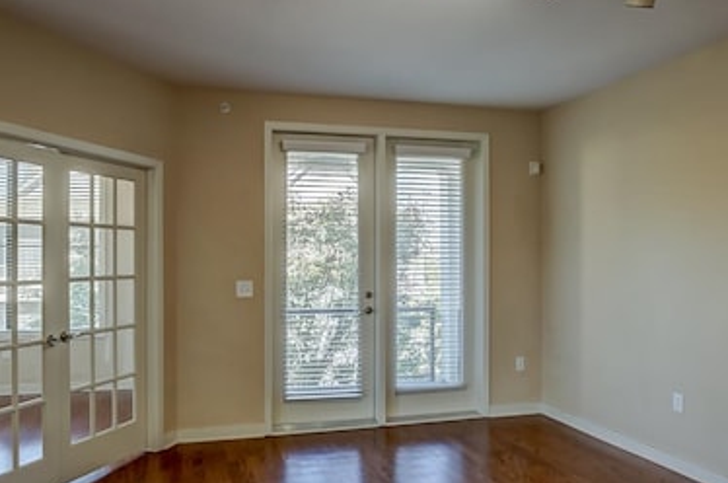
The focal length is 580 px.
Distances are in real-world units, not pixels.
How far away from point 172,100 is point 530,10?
252 cm

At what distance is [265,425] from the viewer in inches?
172

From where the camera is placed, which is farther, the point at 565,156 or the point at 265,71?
the point at 565,156

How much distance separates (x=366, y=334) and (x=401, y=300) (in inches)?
15.8

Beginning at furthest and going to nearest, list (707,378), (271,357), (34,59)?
(271,357) > (707,378) > (34,59)

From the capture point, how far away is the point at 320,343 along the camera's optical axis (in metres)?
4.55

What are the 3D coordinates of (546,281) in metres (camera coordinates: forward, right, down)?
(5.08, 1.54, 0.34)

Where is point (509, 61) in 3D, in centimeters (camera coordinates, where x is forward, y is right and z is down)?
(377, 91, -115)

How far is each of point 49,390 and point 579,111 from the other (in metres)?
4.22

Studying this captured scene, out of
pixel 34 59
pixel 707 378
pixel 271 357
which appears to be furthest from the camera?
pixel 271 357

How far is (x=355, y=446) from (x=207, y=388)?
116 centimetres

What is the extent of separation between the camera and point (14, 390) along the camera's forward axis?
2.93m

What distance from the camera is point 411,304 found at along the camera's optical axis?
15.8 feet

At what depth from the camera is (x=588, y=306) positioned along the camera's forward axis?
4.63 m

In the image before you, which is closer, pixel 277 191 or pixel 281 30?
pixel 281 30

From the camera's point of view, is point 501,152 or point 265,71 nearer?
point 265,71

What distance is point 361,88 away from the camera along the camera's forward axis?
4.31 m

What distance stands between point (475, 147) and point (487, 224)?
2.19ft

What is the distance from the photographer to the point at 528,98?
4707 millimetres

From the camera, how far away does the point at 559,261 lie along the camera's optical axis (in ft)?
16.2

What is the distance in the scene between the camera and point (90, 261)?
11.3 ft

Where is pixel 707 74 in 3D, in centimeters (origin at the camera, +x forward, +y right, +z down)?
(364, 206, -100)

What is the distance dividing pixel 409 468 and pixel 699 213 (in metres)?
2.40
